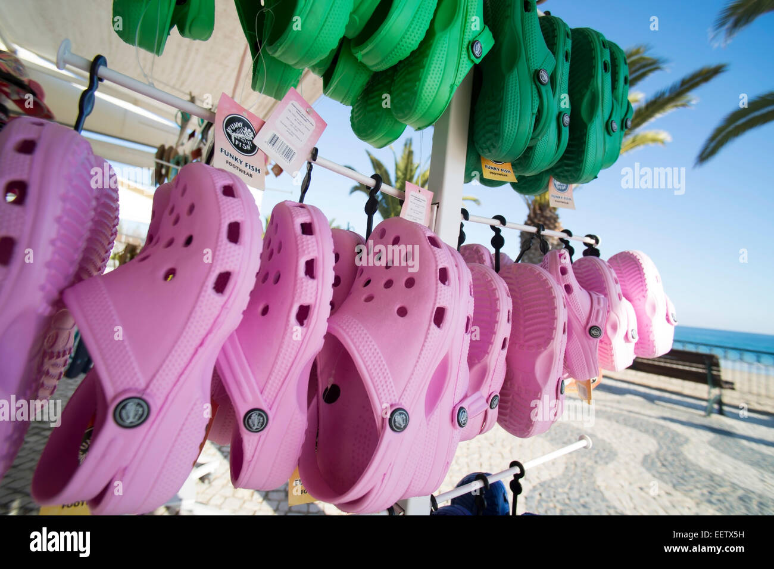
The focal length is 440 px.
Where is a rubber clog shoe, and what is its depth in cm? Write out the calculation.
Location: (152, 351)
Edge pixels: (90, 509), (227, 175)
Size in the image = √((227 − 90)² + (509 − 175)²) = 361 px
True size ≈ 28.7 cm
Distance = focal length × true size ÷ size in the image = 440 × 28.7 ÷ 361 = 35.0 cm
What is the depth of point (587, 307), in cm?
68.9
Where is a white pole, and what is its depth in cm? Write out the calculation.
Location: (129, 83)
Edge pixels: (56, 52), (214, 118)
Size in the image = √((214 − 56)² + (118 − 52)²) = 171 px
True size ≈ 17.3 cm
Distance = focal length × true size ÷ size in the image = 440 × 17.3 ÷ 171 = 44.5 cm
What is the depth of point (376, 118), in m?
0.62
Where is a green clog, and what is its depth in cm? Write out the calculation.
Location: (558, 103)
Edge pixels: (539, 172), (562, 22)
Size in the image = √((562 − 539)² + (172 − 22)²) = 152 px
True size ≈ 23.1 cm
Distance = focal length × true size ÷ size in the image = 440 × 23.1 ÷ 152 = 66.9 cm
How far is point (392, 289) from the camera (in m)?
0.47
